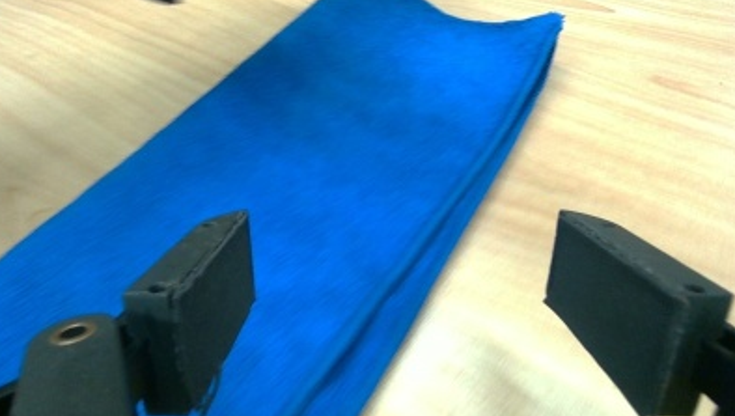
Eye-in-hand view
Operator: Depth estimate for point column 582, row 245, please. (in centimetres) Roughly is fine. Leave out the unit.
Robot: 8
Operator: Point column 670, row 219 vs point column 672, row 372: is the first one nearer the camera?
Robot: nope
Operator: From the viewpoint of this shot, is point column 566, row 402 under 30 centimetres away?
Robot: yep
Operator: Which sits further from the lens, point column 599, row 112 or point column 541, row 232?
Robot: point column 599, row 112
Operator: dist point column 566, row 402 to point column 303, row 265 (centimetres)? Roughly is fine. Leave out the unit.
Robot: 10
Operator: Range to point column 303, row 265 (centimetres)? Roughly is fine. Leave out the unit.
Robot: 16
